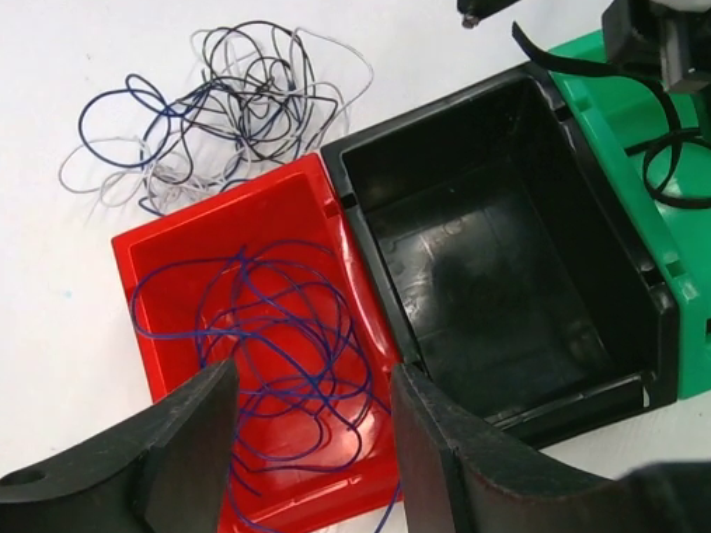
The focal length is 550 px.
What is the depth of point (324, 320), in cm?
33.9
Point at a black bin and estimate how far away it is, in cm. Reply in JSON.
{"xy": [520, 286], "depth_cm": 32.4}
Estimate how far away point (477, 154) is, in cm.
33.0
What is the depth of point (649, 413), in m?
0.298
